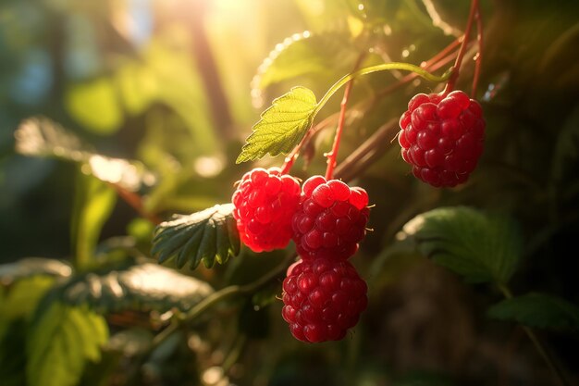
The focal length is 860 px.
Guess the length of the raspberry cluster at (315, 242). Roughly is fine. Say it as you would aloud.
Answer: Four centimetres
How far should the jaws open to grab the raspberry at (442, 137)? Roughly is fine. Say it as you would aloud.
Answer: Two centimetres
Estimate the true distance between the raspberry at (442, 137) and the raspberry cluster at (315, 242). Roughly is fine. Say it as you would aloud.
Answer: Three centimetres
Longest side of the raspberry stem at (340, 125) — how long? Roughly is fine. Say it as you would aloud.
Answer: Three centimetres
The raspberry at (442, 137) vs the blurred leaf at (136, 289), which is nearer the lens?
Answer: The raspberry
